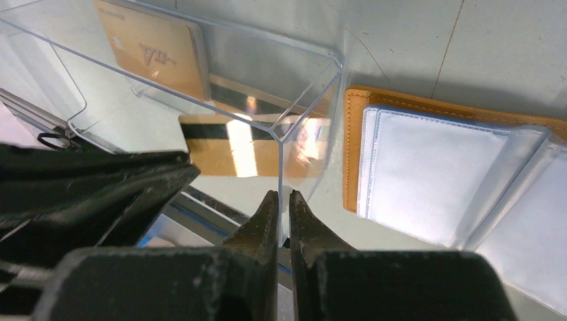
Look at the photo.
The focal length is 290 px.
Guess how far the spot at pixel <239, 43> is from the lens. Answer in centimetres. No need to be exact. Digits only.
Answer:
17
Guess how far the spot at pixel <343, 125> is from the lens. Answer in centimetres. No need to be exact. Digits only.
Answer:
17
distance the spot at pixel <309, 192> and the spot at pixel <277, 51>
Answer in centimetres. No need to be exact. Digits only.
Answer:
11
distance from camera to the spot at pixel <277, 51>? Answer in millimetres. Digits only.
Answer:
155
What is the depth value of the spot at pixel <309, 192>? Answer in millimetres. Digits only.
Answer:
220
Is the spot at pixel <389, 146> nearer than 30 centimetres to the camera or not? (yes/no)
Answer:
Yes.
